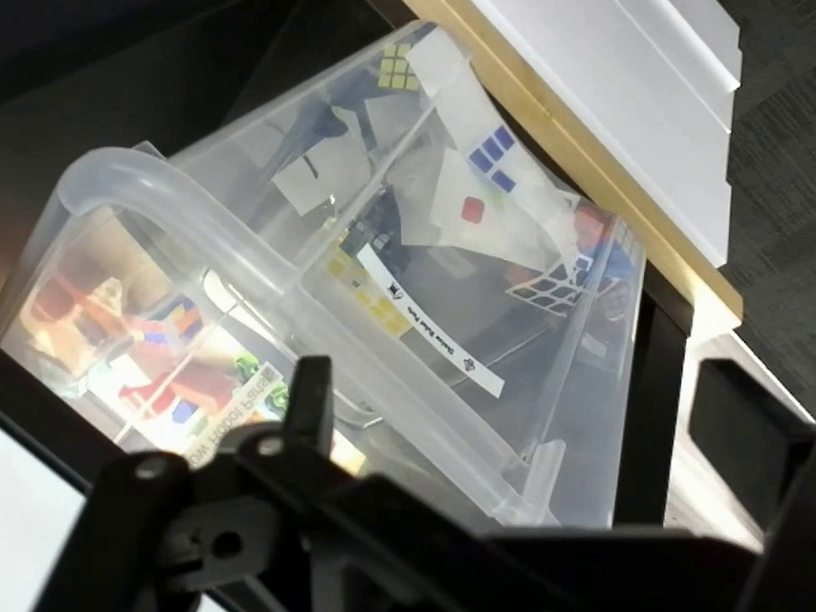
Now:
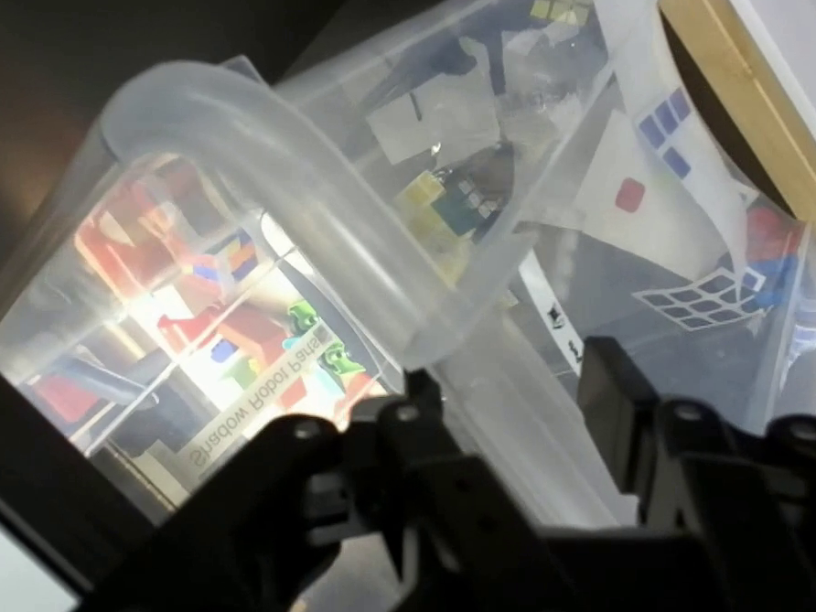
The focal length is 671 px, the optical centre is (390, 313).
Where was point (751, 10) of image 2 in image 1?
[548, 67]
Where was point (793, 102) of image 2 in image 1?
[592, 131]
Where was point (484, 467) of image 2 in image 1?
on the gripper
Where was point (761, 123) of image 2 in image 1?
[565, 150]
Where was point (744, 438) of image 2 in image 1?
on the gripper
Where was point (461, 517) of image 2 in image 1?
on the gripper
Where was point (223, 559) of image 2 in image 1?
on the gripper
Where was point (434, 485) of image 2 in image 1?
on the gripper
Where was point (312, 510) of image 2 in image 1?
on the gripper
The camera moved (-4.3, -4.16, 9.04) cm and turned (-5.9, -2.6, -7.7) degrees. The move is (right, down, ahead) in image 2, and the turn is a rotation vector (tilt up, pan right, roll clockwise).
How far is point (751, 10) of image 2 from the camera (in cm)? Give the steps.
Same point in image 1: (548, 67)
Lens distortion: small
With the camera's turn undone = (548, 67) rotated by (5.9, 2.6, 7.7) degrees = (626, 9)
Shift in x = 626 - 751 = -125 px
Pixels from centre = 626 - 390 = 236 px
Depth = (focal length · move right - pixels from centre · move ahead) / shift = (671 · (-4.3) - 236 · 9.04) / (-125) = (-2885.3 - 2133.44) / (-125) = -5018.74 / (-125) = 40.1 cm
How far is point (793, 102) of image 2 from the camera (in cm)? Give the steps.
Same point in image 1: (592, 131)
Lens distortion: small
With the camera's turn undone = (592, 131) rotated by (5.9, 2.6, 7.7) degrees = (661, 84)
Shift in x = 661 - 793 = -132 px
Pixels from centre = 661 - 390 = 271 px
Depth = (focal length · move right - pixels from centre · move ahead) / shift = (671 · (-4.3) - 271 · 9.04) / (-132) = (-2885.3 - 2449.84) / (-132) = -5335.14 / (-132) = 40.4 cm
